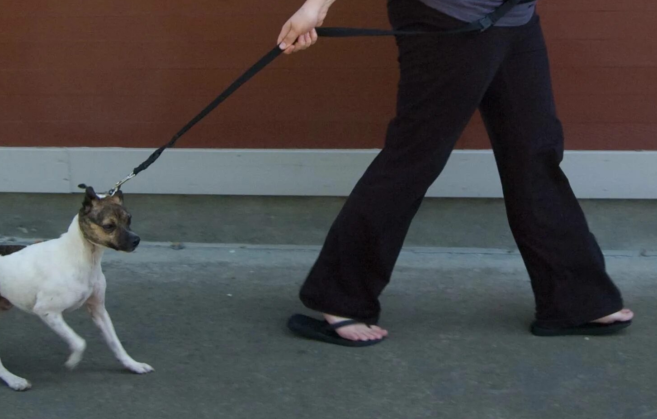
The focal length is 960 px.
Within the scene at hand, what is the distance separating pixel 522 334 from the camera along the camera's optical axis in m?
3.80

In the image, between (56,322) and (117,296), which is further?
(117,296)

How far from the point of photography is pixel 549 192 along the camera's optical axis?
11.9ft

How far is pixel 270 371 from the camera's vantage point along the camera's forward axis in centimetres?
350

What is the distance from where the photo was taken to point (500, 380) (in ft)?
11.2

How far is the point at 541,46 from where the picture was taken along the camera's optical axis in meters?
3.57

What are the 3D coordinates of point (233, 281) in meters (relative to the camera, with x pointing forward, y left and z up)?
(4.38, 0.43, -0.33)

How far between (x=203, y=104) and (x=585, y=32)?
5.90 ft

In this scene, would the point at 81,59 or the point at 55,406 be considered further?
the point at 81,59

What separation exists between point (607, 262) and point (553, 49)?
1.03 metres

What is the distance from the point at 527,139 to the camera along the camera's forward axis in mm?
3548

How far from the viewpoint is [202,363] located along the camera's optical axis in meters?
3.56

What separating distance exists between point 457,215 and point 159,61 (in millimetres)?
1612

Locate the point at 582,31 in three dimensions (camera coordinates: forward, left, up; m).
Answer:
(4.36, -1.14, 0.81)

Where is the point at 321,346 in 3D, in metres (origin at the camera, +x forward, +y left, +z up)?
(3.69, 0.03, -0.53)

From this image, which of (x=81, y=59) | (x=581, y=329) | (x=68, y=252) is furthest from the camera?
(x=81, y=59)

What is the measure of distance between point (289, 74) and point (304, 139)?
32 centimetres

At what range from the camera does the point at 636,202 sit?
4.56 m

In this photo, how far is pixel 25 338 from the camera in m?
3.78

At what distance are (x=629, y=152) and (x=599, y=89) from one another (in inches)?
12.7

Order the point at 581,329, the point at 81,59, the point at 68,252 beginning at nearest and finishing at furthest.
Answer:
the point at 68,252, the point at 581,329, the point at 81,59

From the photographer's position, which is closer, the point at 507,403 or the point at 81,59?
the point at 507,403

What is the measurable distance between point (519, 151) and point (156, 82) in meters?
1.87
